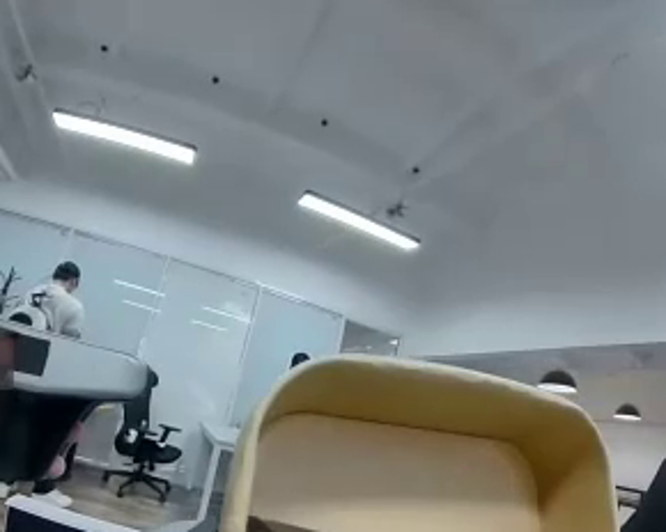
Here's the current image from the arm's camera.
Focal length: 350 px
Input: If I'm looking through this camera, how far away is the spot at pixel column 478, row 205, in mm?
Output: approx. 4023 millimetres
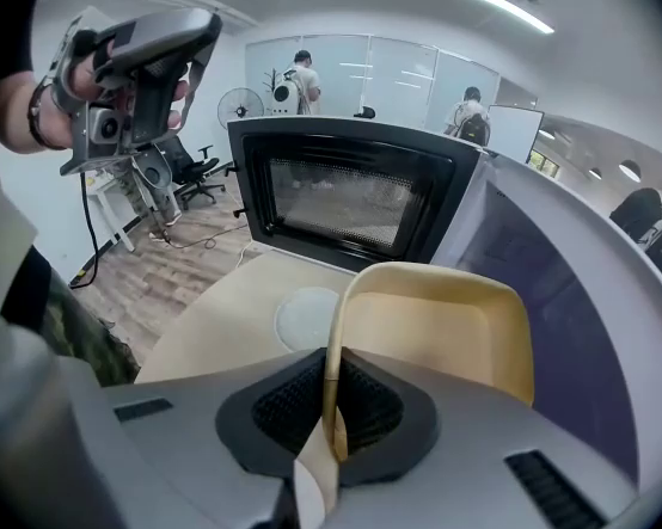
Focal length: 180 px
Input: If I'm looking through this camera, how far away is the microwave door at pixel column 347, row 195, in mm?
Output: approx. 262 millimetres
